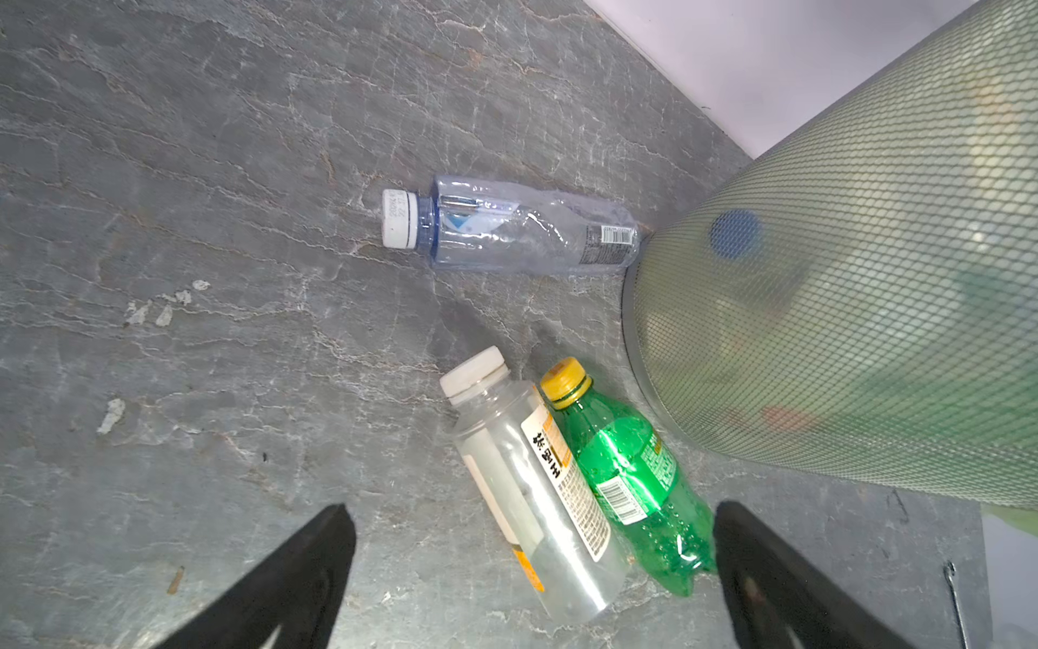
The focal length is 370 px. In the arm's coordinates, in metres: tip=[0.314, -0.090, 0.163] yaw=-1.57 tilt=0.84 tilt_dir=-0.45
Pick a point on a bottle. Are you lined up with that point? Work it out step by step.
Bottle: pixel (571, 553)
Where the gripper would land if lowered straight down: (412, 471)
Gap right in the image ≈ 0.076 m
Gap up in the image ≈ -0.037 m
Image right, in the arm's axes = (cos(yaw), sin(yaw)) = (cos(-1.57), sin(-1.57)) = (0.001, -1.000)
Image up, in the arm's axes = (-sin(yaw), cos(yaw)) = (1.000, 0.001)
Move = gap right × image right + gap up × image up = 0.076 × (0.001, -1.000) + (-0.037) × (1.000, 0.001) = (-0.037, -0.076) m
New position = tip + move = (0.314, -0.090) + (-0.037, -0.076) = (0.277, -0.166) m
Length of the move = √((-0.037)² + (-0.076)²) = 0.085 m
Lined up (within 0.02 m)? 0.085 ≥ 0.02, so no
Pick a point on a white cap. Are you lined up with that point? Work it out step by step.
White cap: pixel (398, 201)
Where the gripper would land if lowered straight down: (412, 471)
Gap right in the image ≈ -0.027 m
Gap up in the image ≈ 0.142 m
Image right, in the arm's axes = (cos(yaw), sin(yaw)) = (cos(-1.57), sin(-1.57)) = (0.001, -1.000)
Image up, in the arm's axes = (-sin(yaw), cos(yaw)) = (1.000, 0.001)
Move = gap right × image right + gap up × image up = -0.027 × (0.001, -1.000) + 0.142 × (1.000, 0.001) = (0.142, 0.027) m
New position = tip + move = (0.314, -0.090) + (0.142, 0.027) = (0.456, -0.063) m
Length of the move = √(0.142² + 0.027²) = 0.145 m
Lined up (within 0.02 m)? 0.145 ≥ 0.02, so no
